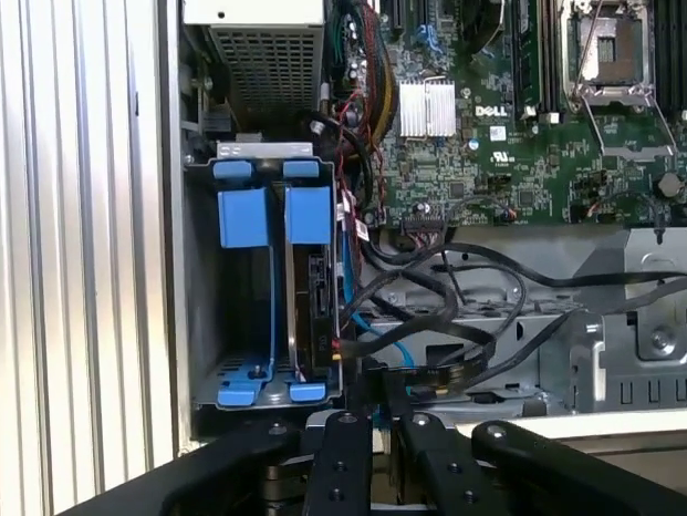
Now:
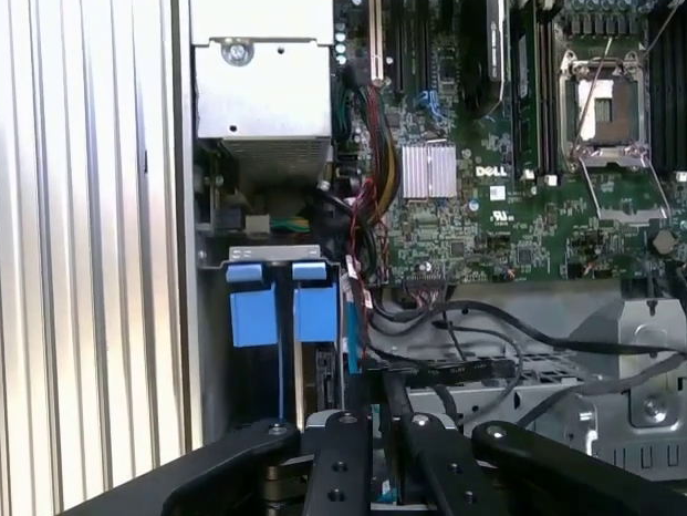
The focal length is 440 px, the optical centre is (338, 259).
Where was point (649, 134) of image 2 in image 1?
[654, 74]
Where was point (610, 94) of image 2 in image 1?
[613, 33]
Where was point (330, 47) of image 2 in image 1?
out of view
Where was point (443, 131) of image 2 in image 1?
[441, 69]
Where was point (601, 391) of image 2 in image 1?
[607, 311]
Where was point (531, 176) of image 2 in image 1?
[532, 113]
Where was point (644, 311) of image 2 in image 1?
[651, 239]
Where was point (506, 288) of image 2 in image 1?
[507, 233]
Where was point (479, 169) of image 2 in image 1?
[479, 109]
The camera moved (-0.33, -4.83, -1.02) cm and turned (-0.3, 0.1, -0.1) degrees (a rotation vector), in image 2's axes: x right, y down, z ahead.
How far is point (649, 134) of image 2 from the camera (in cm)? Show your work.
Match in image 1: (654, 74)
Lens distortion: small
Without the rotation = (654, 74) rotated by (0.3, -0.1, 0.1) degrees = (654, 72)
Shift in y = 72 - 134 = -62 px
Pixels from centre = 72 - 259 = -187 px
Depth = (focal length * move down - pixels from centre * move ahead) / shift = (440 * (-4.83) - (-187) * (-1.02)) / (-62) = (-2125.2 - 190.74) / (-62) = -2315.94 / (-62) = 37.4 cm
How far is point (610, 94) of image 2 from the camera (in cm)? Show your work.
Match in image 1: (613, 33)
Lens distortion: small
Without the rotation = (613, 33) rotated by (0.3, -0.1, 0.1) degrees = (613, 31)
Shift in y = 31 - 94 = -63 px
Pixels from centre = 31 - 259 = -228 px
Depth = (focal length * move down - pixels from centre * move ahead) / shift = (440 * (-4.83) - (-228) * (-1.02)) / (-63) = (-2125.2 - 232.56) / (-63) = -2357.76 / (-63) = 37.4 cm
